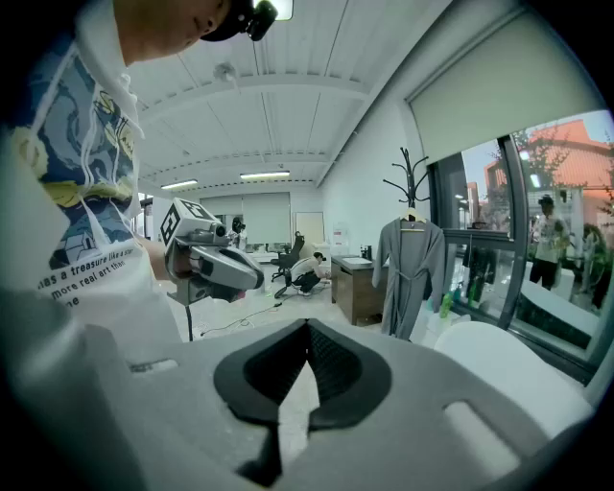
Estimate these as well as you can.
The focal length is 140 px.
**What is the depth value of point (410,125)?**
1.02 m

**Depth reading at point (436,305)?**
0.69 m

**Estimate depth: the robe located at (410,273).**
0.86 m

**What's the distance to point (308,133) from the camera position?**
2.26 m

**Range to point (324,125)?**
2.01 m

**How far does the camera sit from point (420,173)?**
1.06 m

